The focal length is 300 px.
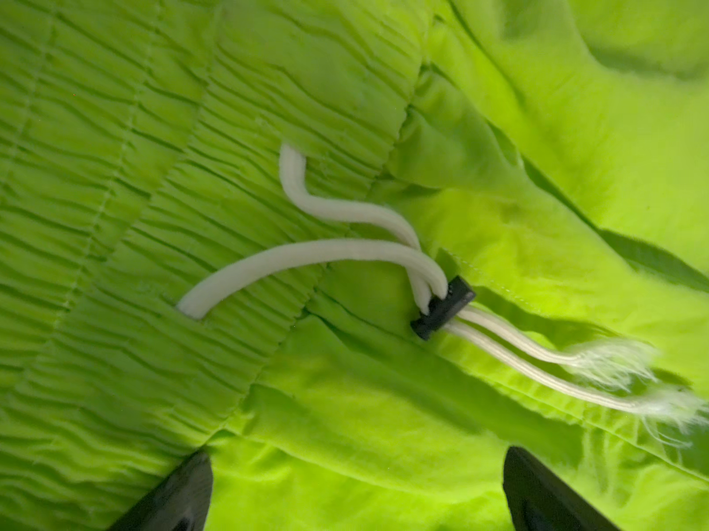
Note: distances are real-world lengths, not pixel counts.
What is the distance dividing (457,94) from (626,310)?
121 mm

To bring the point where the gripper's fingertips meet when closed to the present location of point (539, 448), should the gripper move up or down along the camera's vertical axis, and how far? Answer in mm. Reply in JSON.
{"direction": "down", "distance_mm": 19}

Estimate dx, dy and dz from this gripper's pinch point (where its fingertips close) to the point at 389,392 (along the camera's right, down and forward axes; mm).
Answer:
(12, -15, 12)

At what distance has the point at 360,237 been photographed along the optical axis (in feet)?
0.320

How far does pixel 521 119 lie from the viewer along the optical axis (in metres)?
0.115

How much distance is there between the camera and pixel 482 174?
0.102 metres

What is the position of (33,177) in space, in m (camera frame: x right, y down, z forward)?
(-0.079, -0.020, 0.075)

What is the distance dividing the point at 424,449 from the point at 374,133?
0.340ft

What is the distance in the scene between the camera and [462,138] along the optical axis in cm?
10.1

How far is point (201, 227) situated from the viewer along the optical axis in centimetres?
8.5

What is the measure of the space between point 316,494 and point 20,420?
90 mm

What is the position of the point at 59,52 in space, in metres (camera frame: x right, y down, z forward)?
(-0.069, -0.047, 0.074)

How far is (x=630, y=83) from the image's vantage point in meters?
0.117

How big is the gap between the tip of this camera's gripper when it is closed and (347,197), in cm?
7.6

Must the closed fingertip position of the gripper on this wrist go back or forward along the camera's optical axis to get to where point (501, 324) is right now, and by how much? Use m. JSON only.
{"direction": "forward", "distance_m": 0.022}

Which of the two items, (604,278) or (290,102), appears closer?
(290,102)

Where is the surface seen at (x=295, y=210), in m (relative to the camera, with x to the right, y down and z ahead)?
(-0.018, -0.015, 0.091)

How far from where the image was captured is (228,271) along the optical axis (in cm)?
8.3

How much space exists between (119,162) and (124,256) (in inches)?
0.90

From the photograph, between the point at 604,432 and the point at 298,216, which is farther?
the point at 604,432

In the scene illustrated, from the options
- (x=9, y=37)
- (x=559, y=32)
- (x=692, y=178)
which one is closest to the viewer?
(x=9, y=37)

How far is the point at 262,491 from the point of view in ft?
0.328

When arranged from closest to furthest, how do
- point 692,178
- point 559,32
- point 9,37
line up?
point 9,37 → point 559,32 → point 692,178

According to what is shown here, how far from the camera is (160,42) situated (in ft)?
0.259

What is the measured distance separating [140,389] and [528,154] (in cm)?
15.1

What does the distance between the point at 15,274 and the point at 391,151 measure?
0.104m
